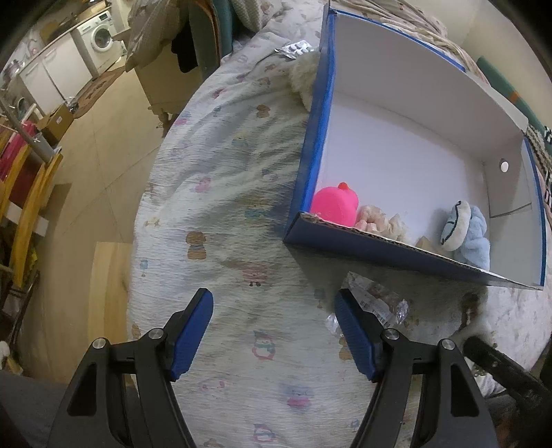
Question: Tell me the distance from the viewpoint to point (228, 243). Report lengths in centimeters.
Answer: About 19.5 cm.

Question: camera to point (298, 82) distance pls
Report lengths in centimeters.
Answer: About 24.9 cm.

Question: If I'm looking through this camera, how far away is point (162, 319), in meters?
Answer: About 0.165 m.

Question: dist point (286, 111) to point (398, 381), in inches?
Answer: About 11.9 in.

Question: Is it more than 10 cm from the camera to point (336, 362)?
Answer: Yes.

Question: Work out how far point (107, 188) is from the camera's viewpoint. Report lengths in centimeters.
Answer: About 76.9 cm.

